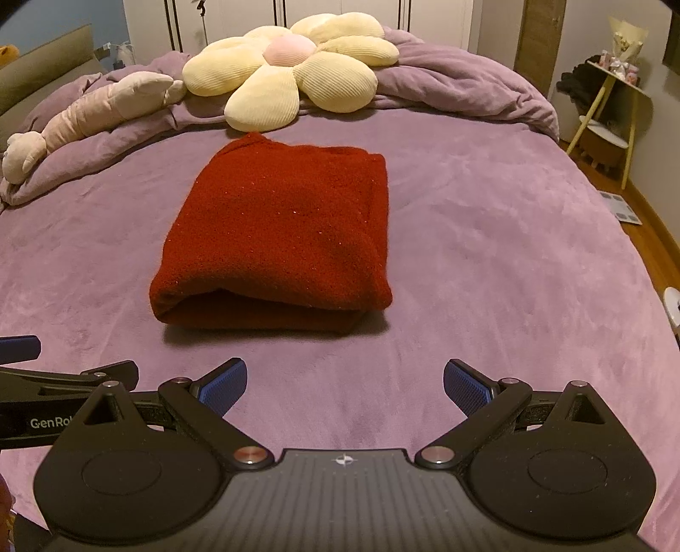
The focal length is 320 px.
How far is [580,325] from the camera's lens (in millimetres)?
268

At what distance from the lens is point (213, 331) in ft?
0.946

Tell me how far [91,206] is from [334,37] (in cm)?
69.2

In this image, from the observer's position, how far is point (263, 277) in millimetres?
250

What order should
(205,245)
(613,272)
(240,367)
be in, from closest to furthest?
(240,367) < (205,245) < (613,272)

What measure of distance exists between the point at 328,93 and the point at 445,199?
362 millimetres

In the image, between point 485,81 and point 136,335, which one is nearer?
point 136,335

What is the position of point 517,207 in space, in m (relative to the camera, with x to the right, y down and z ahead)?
(0.250, -0.113, 0.401)

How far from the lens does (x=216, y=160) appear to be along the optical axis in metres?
0.381

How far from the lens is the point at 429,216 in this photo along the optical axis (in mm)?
389

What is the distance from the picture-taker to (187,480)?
4.4 centimetres

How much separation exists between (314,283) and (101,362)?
25.5 centimetres

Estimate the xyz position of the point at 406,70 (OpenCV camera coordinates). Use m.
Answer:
(0.141, -0.497, 0.598)

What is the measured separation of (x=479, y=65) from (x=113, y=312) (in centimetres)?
86.6

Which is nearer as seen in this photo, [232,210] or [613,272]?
[232,210]

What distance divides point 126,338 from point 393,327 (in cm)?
28.5

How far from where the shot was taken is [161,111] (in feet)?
1.942

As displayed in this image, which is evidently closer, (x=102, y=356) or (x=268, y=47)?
(x=102, y=356)

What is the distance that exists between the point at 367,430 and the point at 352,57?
0.728 m

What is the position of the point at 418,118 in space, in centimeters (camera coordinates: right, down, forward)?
(15.8, -36.3, 60.3)

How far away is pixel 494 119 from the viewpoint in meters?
0.604

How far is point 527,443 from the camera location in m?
0.054

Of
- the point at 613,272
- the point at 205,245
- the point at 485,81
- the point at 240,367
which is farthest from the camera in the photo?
the point at 485,81
